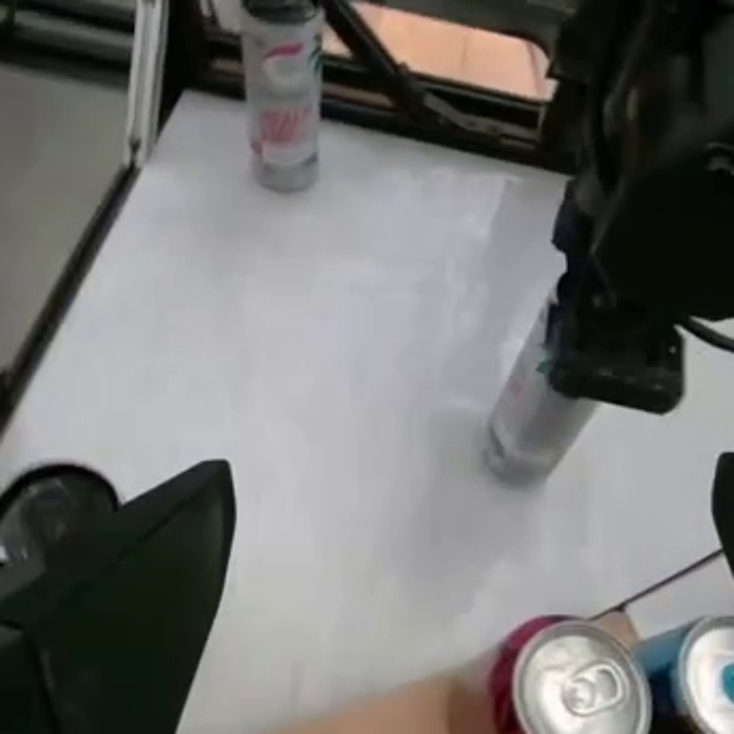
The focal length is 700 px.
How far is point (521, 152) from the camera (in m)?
0.644
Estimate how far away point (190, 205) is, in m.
0.577
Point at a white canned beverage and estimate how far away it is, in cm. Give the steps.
Pixel: (286, 52)
Opposite edges: (246, 96), (318, 96)
Span in pixels = 318 - 246 = 72 px
True span ~ 5.4 cm
Distance = focal length * true span / span in pixels = 700 * 5.4 / 72 = 52.5 cm
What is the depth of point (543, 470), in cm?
47.2
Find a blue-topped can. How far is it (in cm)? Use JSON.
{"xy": [728, 715], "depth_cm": 25.9}
